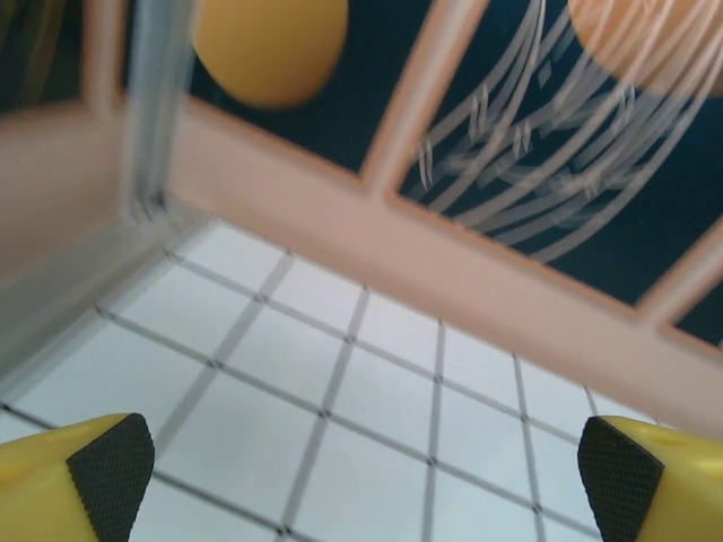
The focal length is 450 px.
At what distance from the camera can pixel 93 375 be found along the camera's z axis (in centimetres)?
32.1

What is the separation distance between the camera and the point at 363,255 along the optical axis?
1.786ft

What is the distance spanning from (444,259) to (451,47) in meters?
0.22

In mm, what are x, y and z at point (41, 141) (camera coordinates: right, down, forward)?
(-270, -112, 375)

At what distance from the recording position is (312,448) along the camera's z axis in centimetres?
34.3

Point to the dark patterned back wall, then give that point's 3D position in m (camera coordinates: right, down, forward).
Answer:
[507, 147], at (0.150, -0.128, 0.451)

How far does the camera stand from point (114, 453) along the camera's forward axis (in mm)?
82

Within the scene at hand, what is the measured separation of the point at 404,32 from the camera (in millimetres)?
417

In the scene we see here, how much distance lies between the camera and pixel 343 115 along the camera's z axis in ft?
1.54

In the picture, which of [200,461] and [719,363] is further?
[719,363]

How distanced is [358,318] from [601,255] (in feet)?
0.90

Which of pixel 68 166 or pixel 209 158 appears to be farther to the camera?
pixel 209 158

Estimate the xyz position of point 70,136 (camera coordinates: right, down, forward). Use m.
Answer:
(-0.264, -0.126, 0.404)

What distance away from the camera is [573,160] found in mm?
444

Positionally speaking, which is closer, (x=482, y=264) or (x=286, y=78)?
(x=286, y=78)

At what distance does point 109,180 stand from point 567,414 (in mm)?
567

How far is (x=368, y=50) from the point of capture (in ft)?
1.42

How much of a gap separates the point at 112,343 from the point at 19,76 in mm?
213
